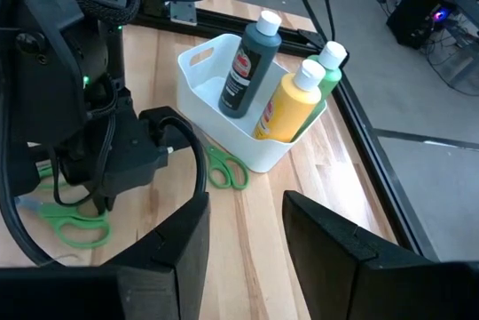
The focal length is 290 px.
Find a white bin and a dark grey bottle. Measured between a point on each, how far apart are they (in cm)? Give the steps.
White bin: pixel (260, 154), depth ~ 38.0 cm
Dark grey bottle: pixel (260, 43), depth ~ 35.7 cm
Offset across the image ~ 13.7 cm
Depth offset = 38.0 - 35.7 = 2.3 cm
Distance = sqrt(offset across the image**2 + depth offset**2) = sqrt(13.7**2 + 2.3**2) = 13.9 cm
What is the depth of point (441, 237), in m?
1.67
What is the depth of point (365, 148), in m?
0.50
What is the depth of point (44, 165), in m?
0.33
